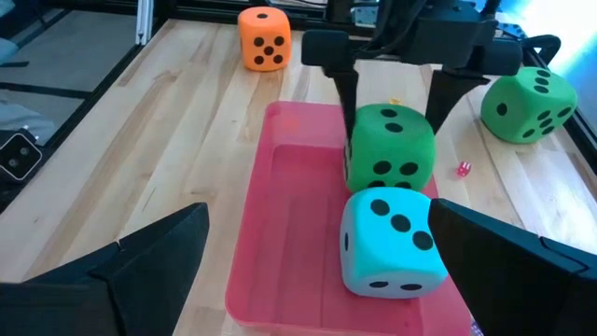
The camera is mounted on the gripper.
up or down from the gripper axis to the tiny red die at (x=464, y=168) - Down.
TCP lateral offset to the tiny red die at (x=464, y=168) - Right by 20.6cm.
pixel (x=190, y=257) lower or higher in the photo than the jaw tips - Lower.
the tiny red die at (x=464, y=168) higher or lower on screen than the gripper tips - Higher.
